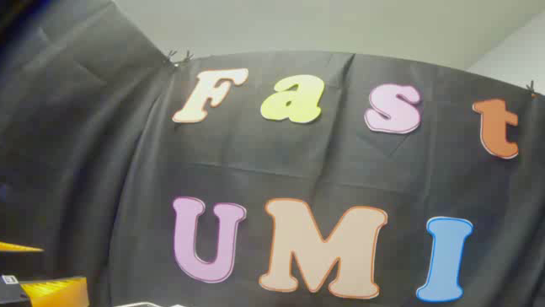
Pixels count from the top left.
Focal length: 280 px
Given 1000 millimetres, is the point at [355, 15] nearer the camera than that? No
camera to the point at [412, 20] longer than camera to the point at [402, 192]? Yes
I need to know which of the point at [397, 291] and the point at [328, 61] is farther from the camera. The point at [328, 61]
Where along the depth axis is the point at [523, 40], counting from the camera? Roughly 1155 millimetres
